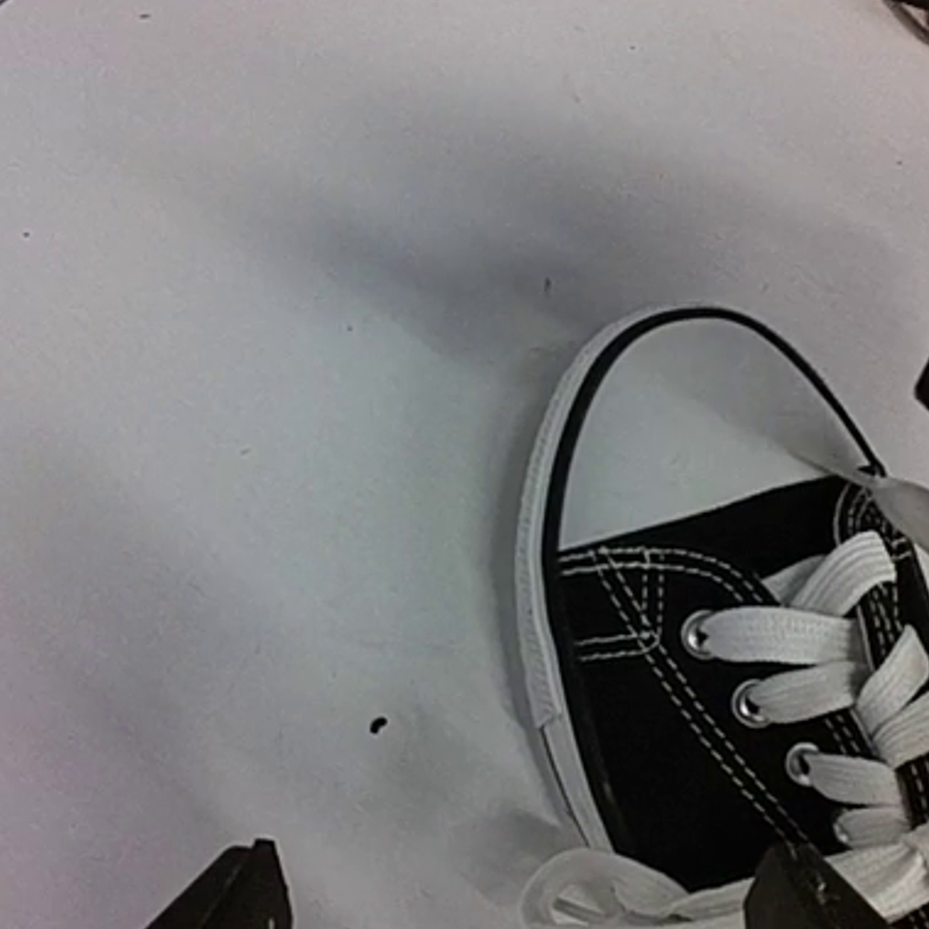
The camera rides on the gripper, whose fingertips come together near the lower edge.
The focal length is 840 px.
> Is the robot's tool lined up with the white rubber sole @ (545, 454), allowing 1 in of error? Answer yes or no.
yes
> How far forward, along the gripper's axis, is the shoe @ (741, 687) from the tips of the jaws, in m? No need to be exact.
0.06
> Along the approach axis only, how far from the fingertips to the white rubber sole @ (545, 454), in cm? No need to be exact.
10
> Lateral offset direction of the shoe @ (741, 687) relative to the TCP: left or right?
right
